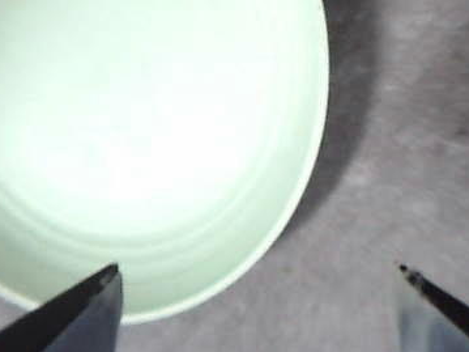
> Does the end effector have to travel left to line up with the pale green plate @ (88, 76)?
yes
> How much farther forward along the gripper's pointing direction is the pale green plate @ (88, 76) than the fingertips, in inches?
~5.3 inches
